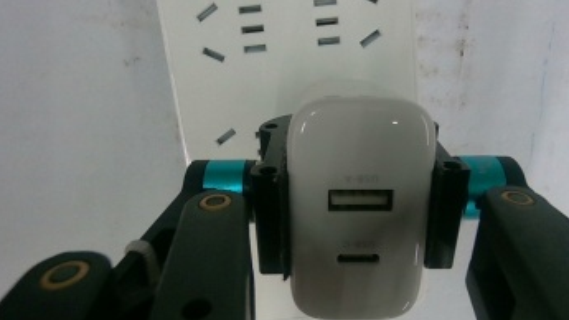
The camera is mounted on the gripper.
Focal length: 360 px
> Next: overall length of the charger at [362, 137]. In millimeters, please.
about 60 mm
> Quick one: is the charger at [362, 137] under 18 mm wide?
no
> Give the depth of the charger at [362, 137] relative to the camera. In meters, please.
about 0.09 m
